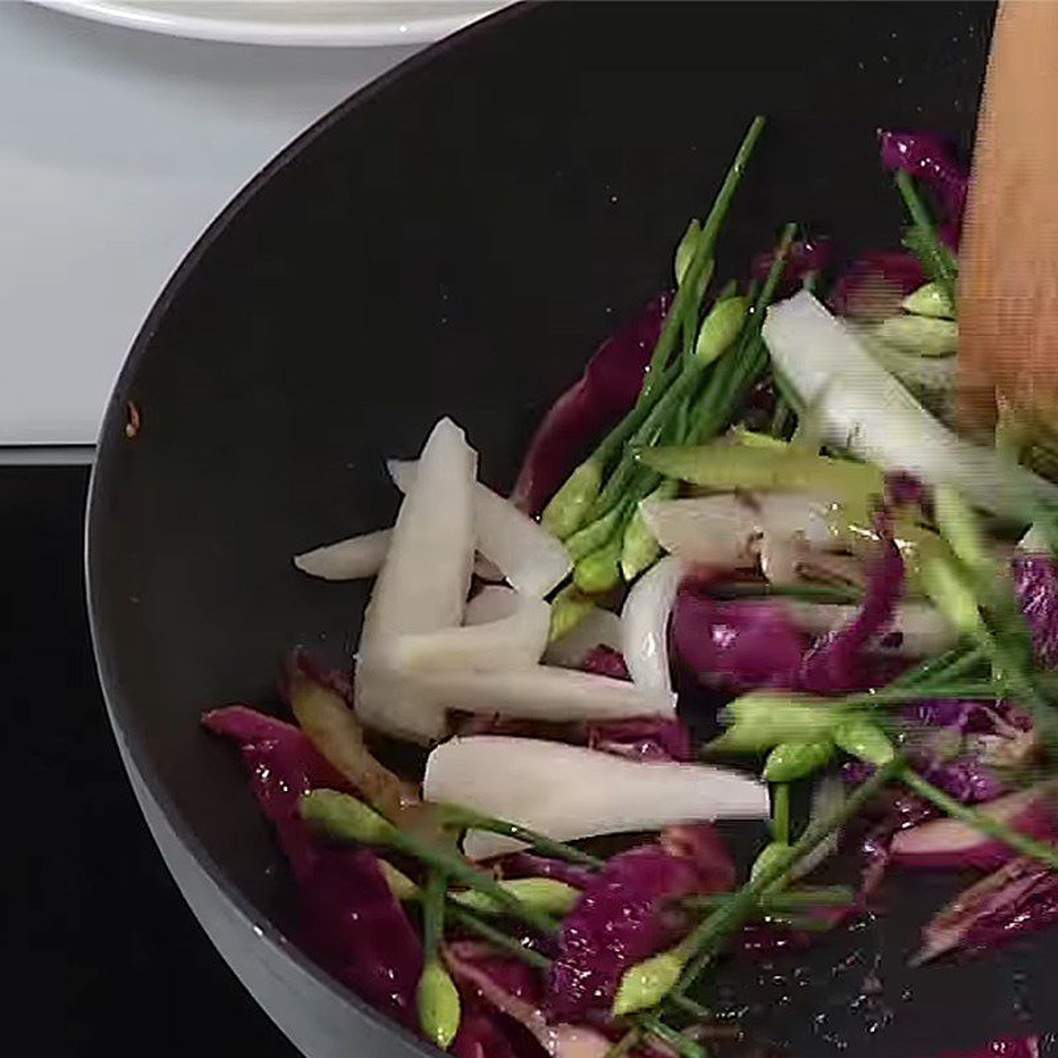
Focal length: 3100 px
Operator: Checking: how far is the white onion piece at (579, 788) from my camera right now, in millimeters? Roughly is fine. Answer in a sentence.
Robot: I'd estimate 551mm.
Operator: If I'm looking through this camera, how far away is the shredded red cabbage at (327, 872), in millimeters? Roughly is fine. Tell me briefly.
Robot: Around 529mm.
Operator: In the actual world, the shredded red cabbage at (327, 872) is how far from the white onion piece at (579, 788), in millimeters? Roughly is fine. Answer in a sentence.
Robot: It's about 50mm.
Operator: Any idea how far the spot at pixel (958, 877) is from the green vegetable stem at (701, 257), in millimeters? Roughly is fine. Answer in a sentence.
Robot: The distance is about 138mm.
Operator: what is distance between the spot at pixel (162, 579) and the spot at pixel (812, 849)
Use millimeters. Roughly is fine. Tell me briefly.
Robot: approx 125mm
